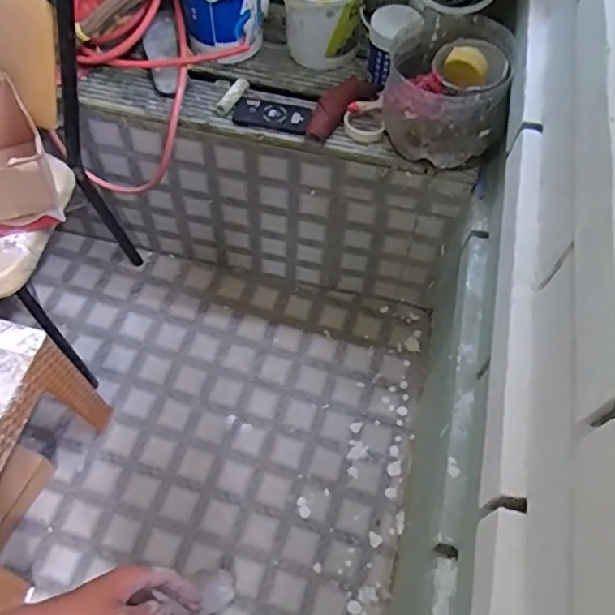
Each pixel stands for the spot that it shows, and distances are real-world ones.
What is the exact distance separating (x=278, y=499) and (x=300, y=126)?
2.807 feet

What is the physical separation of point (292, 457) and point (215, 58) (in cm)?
94.1

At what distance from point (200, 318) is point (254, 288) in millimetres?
175

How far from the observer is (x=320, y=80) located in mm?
1410

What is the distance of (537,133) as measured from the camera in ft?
3.173

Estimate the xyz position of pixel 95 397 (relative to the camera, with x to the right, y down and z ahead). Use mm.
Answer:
(-503, 214, 1464)

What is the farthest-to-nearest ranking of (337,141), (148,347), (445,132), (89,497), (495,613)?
(148,347), (89,497), (337,141), (445,132), (495,613)

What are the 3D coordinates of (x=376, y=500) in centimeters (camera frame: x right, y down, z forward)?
(16.5, 46.0, 147.4)

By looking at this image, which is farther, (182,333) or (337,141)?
(182,333)

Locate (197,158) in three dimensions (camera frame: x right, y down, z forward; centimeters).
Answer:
(-25.2, -34.1, 141.3)

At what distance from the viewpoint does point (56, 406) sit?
1523 millimetres

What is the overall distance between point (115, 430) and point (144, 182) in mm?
607

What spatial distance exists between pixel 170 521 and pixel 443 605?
753mm

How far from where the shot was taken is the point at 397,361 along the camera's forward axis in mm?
1641

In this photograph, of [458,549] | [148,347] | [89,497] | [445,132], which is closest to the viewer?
[458,549]

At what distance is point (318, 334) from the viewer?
1.688 metres

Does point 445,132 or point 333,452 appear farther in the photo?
point 333,452

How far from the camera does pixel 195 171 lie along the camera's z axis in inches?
57.25

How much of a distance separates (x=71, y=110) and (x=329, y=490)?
40.44 inches

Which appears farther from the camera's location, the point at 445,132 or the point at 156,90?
the point at 156,90

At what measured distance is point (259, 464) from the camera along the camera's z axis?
4.926 ft

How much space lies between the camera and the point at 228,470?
59.01 inches

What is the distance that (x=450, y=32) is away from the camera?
120.3 centimetres
